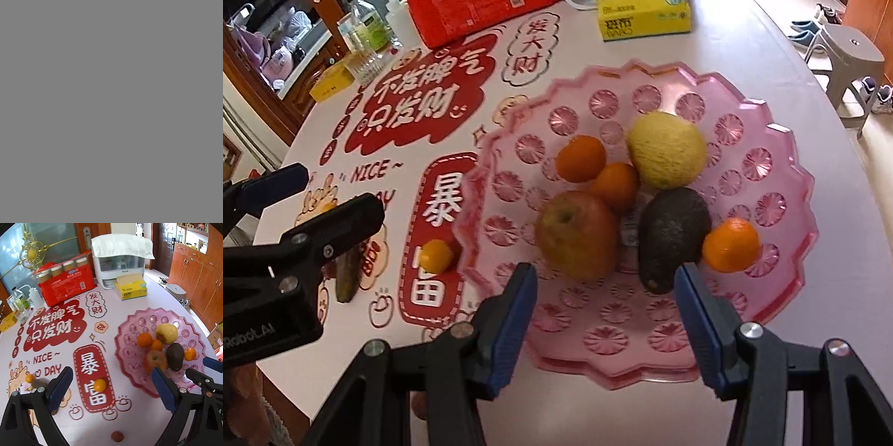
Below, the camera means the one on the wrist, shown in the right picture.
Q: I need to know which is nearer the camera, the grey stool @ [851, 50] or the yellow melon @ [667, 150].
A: Closer: the yellow melon
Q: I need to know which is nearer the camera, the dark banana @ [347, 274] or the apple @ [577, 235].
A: Closer: the apple
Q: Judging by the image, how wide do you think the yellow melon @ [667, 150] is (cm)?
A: The yellow melon @ [667, 150]: about 6.0 centimetres.
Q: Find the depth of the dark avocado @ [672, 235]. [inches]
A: 8.4 inches from the camera.
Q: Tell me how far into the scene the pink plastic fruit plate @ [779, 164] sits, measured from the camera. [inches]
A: Roughly 8.9 inches.
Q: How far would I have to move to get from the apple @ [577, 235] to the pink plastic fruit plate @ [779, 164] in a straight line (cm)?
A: Roughly 16.8 centimetres.
